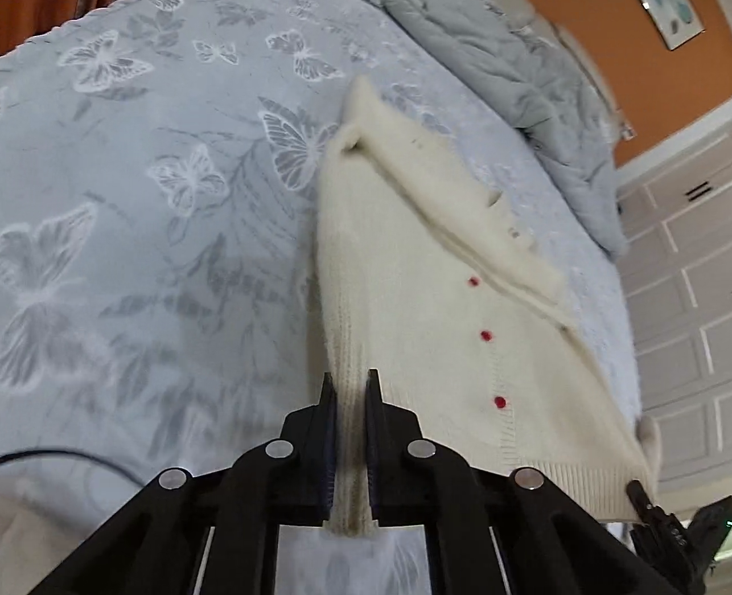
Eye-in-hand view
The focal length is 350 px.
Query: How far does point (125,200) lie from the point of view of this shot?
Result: 21.1 cm
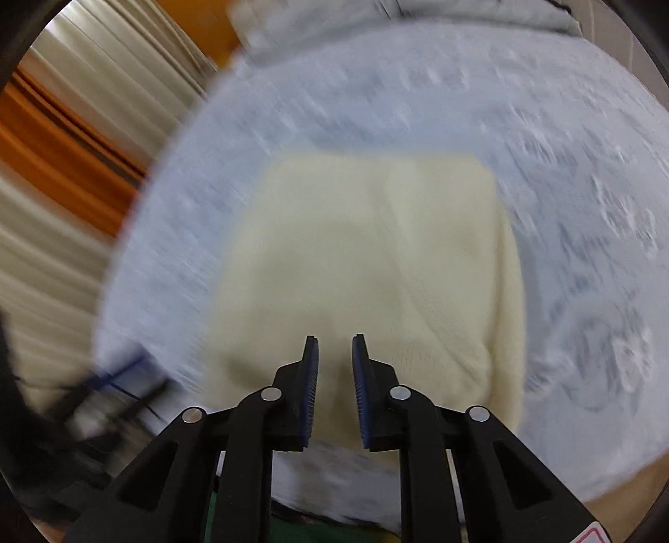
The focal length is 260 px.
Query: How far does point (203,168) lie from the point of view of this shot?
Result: 46.7 cm
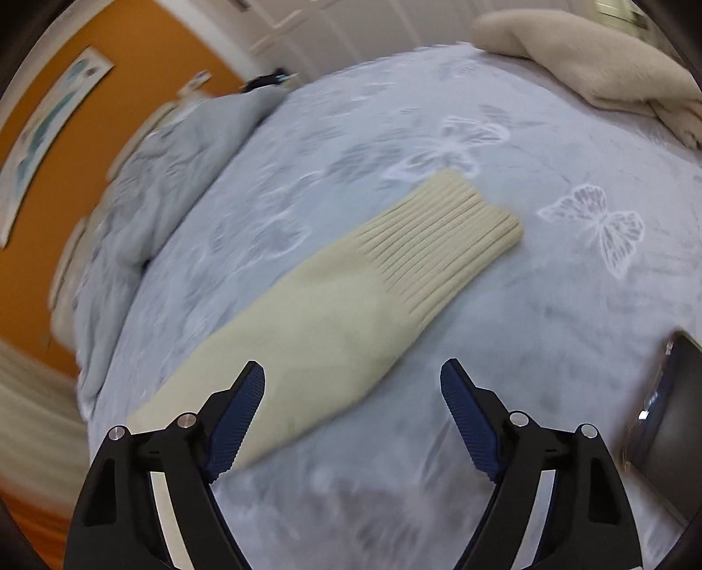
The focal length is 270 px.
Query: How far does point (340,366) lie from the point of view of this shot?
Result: 17.8 cm
